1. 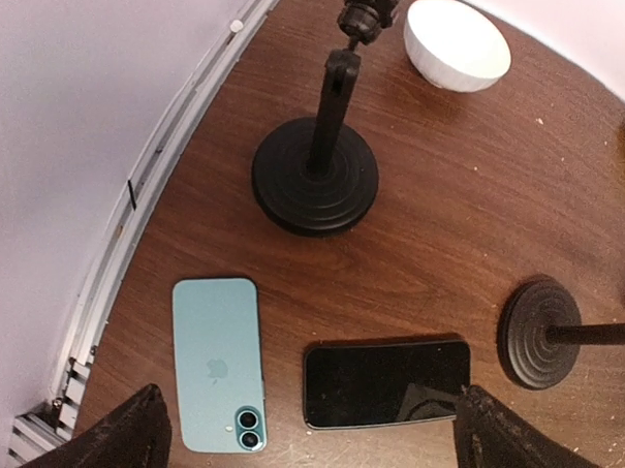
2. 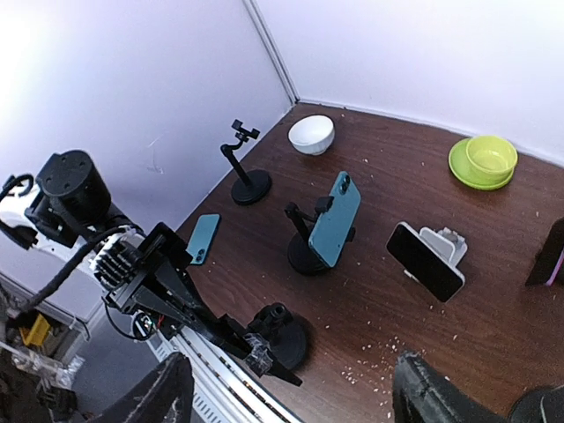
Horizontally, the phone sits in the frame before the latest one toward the left.
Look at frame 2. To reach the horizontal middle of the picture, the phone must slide left.
